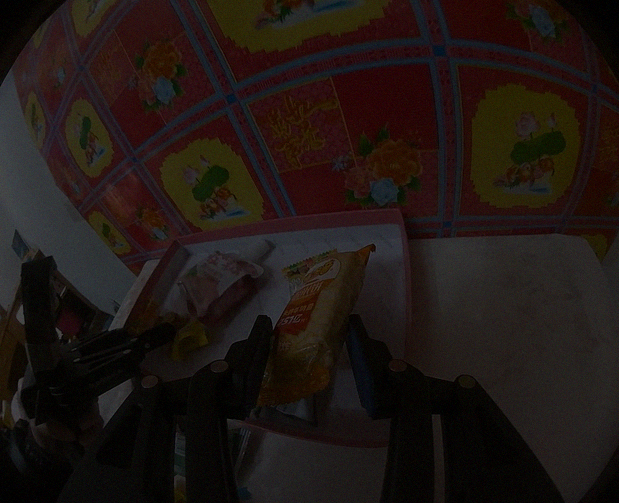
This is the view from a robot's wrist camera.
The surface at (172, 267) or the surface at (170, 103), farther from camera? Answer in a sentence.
I'd go with the surface at (172, 267).
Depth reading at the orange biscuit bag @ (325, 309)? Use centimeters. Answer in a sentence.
Its depth is about 10.8 cm.
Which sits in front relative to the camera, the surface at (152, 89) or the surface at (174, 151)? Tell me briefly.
Going with the surface at (152, 89).
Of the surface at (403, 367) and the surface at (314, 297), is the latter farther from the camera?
yes
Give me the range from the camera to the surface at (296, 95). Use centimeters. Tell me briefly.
13.6 cm.
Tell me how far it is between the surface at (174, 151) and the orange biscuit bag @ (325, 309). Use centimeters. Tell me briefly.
Just about 20.5 cm.
